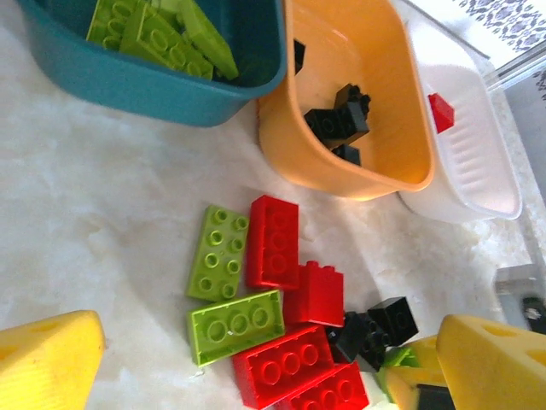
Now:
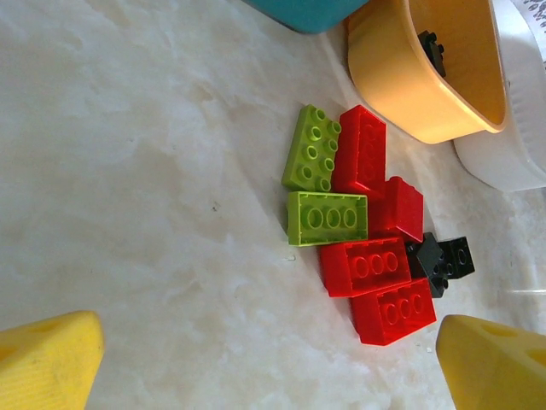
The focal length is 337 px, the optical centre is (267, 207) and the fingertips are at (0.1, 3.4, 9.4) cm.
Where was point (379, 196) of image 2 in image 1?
[291, 287]
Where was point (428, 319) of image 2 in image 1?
[359, 404]
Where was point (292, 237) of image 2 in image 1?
[193, 355]
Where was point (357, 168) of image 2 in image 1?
[262, 266]
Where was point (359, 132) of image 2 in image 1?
[263, 225]
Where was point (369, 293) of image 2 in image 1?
[282, 399]
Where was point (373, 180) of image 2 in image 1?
[283, 271]
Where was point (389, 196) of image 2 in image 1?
[303, 284]
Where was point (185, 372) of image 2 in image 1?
out of view
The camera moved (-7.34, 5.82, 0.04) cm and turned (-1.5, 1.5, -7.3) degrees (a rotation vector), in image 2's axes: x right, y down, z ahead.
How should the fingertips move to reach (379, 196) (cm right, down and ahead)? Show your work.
Same point in image 1: (291, 287)
Lens distortion: small
With the camera's turn undone = (291, 287) rotated by (1.5, -1.5, 7.3) degrees = (272, 279)
Disparity in x = 272 - 379 = -107 px
Pixels from centre = 272 - 267 = 5 px
Depth = (focal length * move right - pixels from centre * move ahead) / disparity = (337 * (-7.34) - 5 * 0.04) / (-107) = (-2473.58 - 0.2) / (-107) = -2473.78 / (-107) = 23.1 cm
Right of the camera = (x - centre x) * depth / focal length = (379 - 267) * 23.1 / 337 = 7.7 cm
Down from the camera = (y - centre y) * depth / focal length = (196 - 207) * 23.1 / 337 = -0.8 cm
Offset = (right, down, depth) - fingertips = (7.7, -0.8, 23.1) - (0.1, 3.4, 9.4) = (7.6, -4.2, 13.7) cm
If I closed now, would that point be between the fingertips? no
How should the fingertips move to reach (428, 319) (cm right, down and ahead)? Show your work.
Same point in image 1: (359, 404)
Lens distortion: small
With the camera's turn undone = (359, 404) rotated by (1.5, -1.5, 7.3) degrees = (324, 401)
Disparity in x = 324 - 428 = -104 px
Pixels from centre = 324 - 267 = 57 px
Depth = (focal length * move right - pixels from centre * move ahead) / disparity = (337 * (-7.34) - 57 * 0.04) / (-104) = (-2473.58 - 2.28) / (-104) = -2475.86 / (-104) = 23.8 cm
Right of the camera = (x - centre x) * depth / focal length = (428 - 267) * 23.8 / 337 = 11.4 cm
Down from the camera = (y - centre y) * depth / focal length = (319 - 207) * 23.8 / 337 = 7.9 cm
Offset = (right, down, depth) - fingertips = (11.4, 7.9, 23.8) - (0.1, 3.4, 9.4) = (11.3, 4.5, 14.4) cm
If I closed now, would that point be between the fingertips? no
